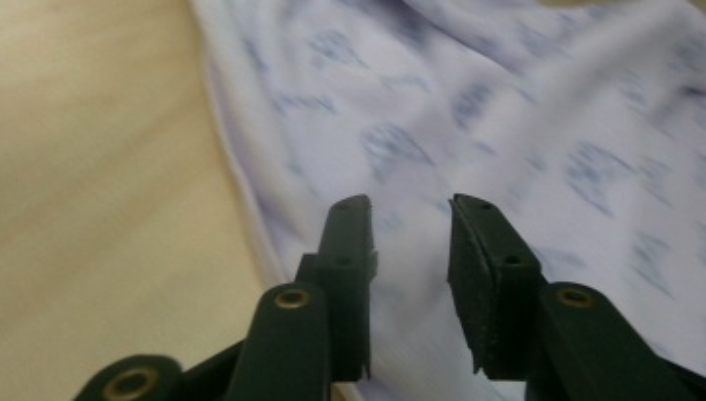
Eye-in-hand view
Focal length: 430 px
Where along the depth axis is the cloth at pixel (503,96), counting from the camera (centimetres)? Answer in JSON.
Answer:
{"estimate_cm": 19.3}
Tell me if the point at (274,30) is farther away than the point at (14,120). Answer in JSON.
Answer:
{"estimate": true}
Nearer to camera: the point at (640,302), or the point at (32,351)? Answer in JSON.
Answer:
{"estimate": "point at (32,351)"}
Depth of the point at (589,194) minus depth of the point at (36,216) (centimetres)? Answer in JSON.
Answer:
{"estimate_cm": 4.6}
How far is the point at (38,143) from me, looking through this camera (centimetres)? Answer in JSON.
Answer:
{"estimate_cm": 14.5}
